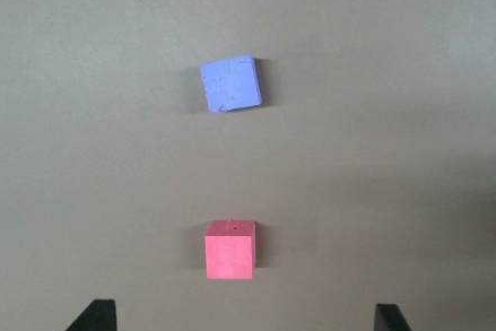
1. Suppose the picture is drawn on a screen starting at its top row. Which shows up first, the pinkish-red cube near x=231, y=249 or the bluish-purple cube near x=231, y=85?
the bluish-purple cube
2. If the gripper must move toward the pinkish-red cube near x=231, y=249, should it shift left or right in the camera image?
left
